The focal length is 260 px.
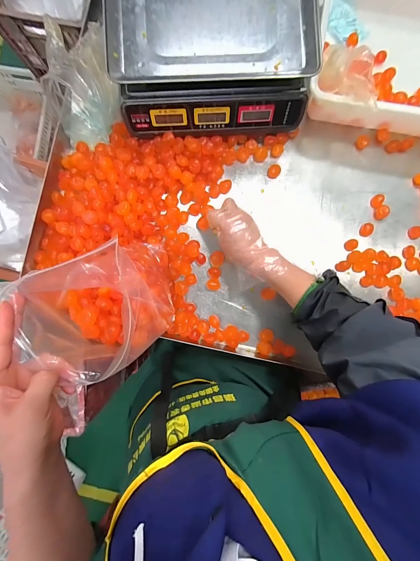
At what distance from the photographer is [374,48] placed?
62.1 cm

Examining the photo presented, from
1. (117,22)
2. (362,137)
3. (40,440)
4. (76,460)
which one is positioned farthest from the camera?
(76,460)

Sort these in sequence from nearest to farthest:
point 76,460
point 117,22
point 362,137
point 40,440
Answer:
point 40,440 < point 117,22 < point 362,137 < point 76,460

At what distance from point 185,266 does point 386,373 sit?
14.33 inches

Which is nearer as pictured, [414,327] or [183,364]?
[414,327]

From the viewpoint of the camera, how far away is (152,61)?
417mm

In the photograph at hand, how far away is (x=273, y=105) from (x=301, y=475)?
532 mm

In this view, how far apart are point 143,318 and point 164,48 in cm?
43.2

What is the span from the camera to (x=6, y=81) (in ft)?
3.741

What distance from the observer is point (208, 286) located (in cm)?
52.9

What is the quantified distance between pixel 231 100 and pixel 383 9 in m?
0.456

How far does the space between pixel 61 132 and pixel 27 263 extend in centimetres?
26.0

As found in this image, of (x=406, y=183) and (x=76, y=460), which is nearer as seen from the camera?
(x=406, y=183)

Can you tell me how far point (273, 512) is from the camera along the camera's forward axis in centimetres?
19.6

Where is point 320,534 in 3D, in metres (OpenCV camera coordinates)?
(0.072, 0.165, 0.170)

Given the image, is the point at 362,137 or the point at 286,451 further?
the point at 362,137

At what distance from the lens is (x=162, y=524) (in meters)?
0.205

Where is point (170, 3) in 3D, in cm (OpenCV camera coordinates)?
(-6.3, -44.2, 41.8)

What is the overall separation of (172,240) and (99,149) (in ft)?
0.771

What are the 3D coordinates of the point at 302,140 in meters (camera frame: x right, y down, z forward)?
(0.197, -0.295, 0.553)

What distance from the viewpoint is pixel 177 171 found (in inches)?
19.94

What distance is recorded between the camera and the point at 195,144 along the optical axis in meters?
0.499

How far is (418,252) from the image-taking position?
54.6cm
